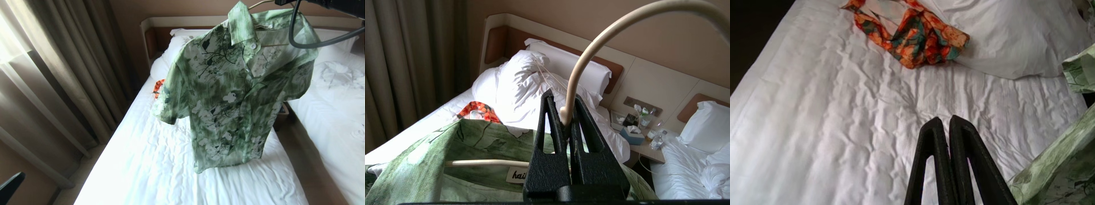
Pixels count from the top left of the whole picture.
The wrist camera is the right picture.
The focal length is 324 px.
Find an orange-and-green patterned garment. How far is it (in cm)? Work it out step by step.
Pixel: (909, 25)
Edge pixels: (885, 50), (921, 3)
Size in the image = √((921 − 885)² + (50 − 3)²) = 59 px
True size ≈ 20.3 cm
Distance = focal length × true size ÷ size in the image = 324 × 20.3 ÷ 59 = 111.5 cm
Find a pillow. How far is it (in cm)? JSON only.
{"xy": [997, 12], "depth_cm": 110.2}
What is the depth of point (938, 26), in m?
1.076
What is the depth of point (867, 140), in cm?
81.9
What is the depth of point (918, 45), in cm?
104.0
